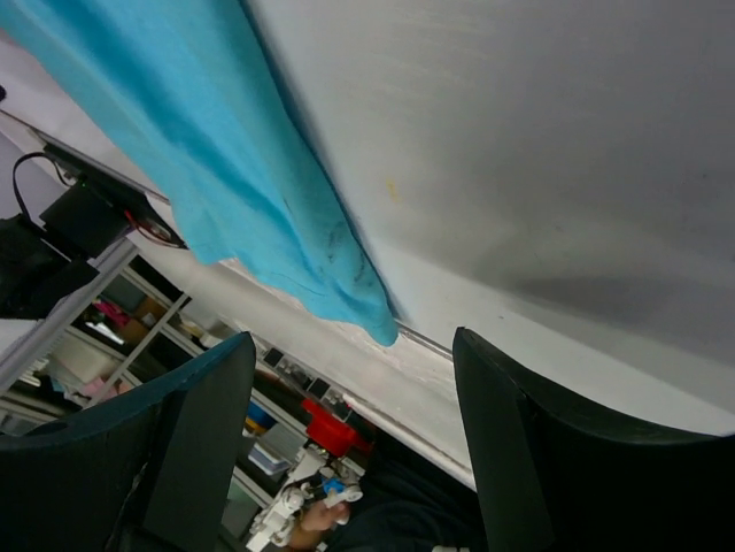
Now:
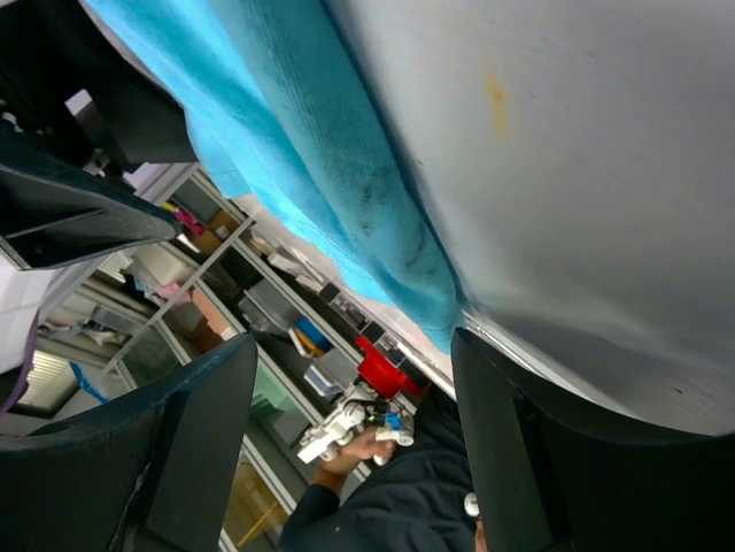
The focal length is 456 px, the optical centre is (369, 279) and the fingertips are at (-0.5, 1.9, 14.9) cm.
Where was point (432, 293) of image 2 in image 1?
[371, 301]
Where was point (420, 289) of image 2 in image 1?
[364, 298]
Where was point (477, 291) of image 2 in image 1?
[398, 295]
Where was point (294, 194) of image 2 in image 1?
[278, 247]
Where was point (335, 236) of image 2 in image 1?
[304, 273]
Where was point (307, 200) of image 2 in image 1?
[286, 251]
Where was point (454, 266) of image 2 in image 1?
[382, 281]
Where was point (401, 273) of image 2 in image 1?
[352, 287]
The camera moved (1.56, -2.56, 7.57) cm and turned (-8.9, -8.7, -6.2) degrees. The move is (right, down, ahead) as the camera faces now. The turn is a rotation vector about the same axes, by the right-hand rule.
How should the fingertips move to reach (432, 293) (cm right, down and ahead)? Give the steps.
Same point in image 1: (371, 301)
Lens distortion: small
Without the rotation = (371, 301) rotated by (8.9, 8.7, 6.2) degrees = (442, 234)
Shift in y = 234 − 293 = -59 px
Pixels from centre = 234 − 279 = -45 px
Depth = (focal length × move down − pixels from centre × move ahead) ÷ shift = (456 × (-2.56) − (-45) × 7.57) ÷ (-59) = (-1167.36 − (-340.65)) ÷ (-59) = -826.71 ÷ (-59) = 14.0 cm
Right of the camera = (x − centre x) × depth ÷ focal length = (432 − 369) × 14.0 ÷ 456 = 1.9 cm
Down from the camera = (y − centre y) × depth ÷ focal length = (293 − 279) × 14.0 ÷ 456 = 0.4 cm
From the fingertips = (right, down, depth) − fingertips = (1.9, 0.4, 14.0) − (-0.5, 1.9, 14.9) = (2.4, -1.5, -0.9) cm
Would the fingertips close on that exact spot? maybe
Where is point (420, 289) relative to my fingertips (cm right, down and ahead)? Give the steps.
Same point in image 1: (364, 298)
Lens distortion: small
Without the rotation = (364, 298) rotated by (8.9, 8.7, 6.2) degrees = (436, 230)
Shift in y = 230 − 289 = -59 px
Pixels from centre = 230 − 279 = -49 px
Depth = (focal length × move down − pixels from centre × move ahead) ÷ shift = (456 × (-2.56) − (-49) × 7.57) ÷ (-59) = (-1167.36 − (-370.93)) ÷ (-59) = -796.43 ÷ (-59) = 13.5 cm
Right of the camera = (x − centre x) × depth ÷ focal length = (420 − 369) × 13.5 ÷ 456 = 1.5 cm
Down from the camera = (y − centre y) × depth ÷ focal length = (289 − 279) × 13.5 ÷ 456 = 0.3 cm
From the fingertips = (right, down, depth) − fingertips = (1.5, 0.3, 13.5) − (-0.5, 1.9, 14.9) = (2.0, -1.6, -1.4) cm
Would the fingertips close on that exact spot? no
